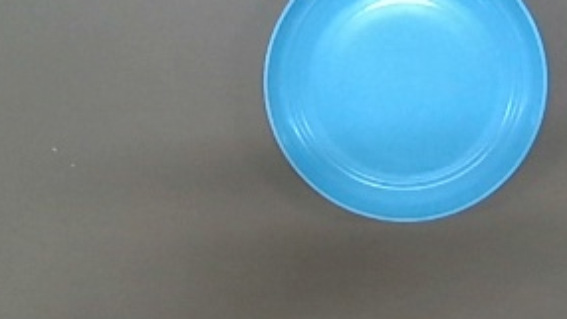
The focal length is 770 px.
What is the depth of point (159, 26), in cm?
56.1
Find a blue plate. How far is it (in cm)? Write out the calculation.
Location: (407, 60)
Edge pixels: (264, 82), (546, 82)
Size in pixels = 546 - 264 = 282 px
Physical size ≈ 19.7 cm
Depth = focal length * physical size / size in pixels = 770 * 19.7 / 282 = 53.8 cm
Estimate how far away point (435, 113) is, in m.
0.56
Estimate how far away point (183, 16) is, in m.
0.56
